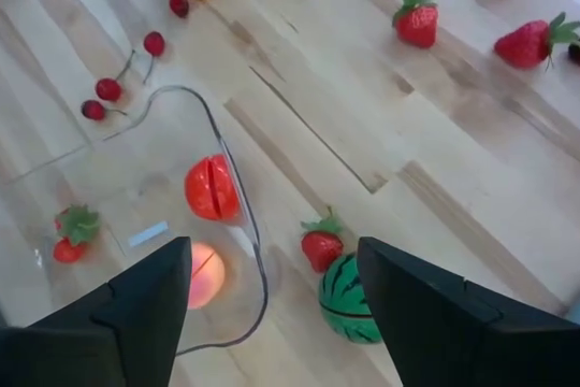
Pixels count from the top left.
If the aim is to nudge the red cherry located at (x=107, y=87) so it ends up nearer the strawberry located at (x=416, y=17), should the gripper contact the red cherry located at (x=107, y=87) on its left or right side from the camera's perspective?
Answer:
Left.
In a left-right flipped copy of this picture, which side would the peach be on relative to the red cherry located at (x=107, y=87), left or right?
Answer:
Left.
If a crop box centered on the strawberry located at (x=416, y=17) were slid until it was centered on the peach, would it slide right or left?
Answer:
Left.
